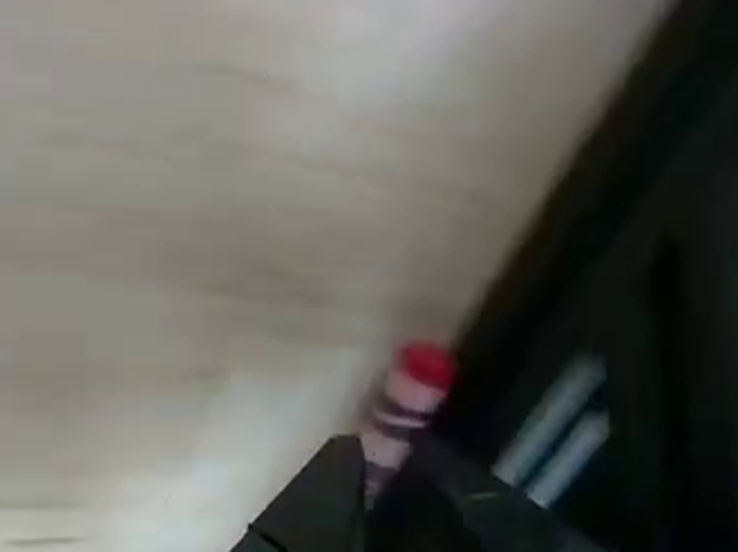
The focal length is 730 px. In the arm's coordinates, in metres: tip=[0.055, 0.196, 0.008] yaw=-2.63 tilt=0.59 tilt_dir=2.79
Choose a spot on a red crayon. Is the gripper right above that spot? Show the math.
Red crayon: at (410, 387)
Spot straight below the gripper: (364, 410)
Error right in the image ~ 0.006 m
Error up in the image ~ 0.005 m
Image right, in the arm's axes = (cos(yaw), sin(yaw)) = (cos(-2.63), sin(-2.63)) = (-0.872, -0.490)
Image up, in the arm's axes = (-sin(yaw), cos(yaw)) = (0.490, -0.872)
Move = error right * image right + error up * image up = 0.006 * (-0.872, -0.490) + 0.005 * (0.490, -0.872) = (-0.003, -0.007) m
Target = tip + move = (0.055, 0.196) + (-0.003, -0.007) = (0.052, 0.189) m
Distance to move = sqrt((-0.003)**2 + (-0.007)**2) = 0.008 m
Lined up (within 0.02 m)? 0.008 < 0.02, so yes
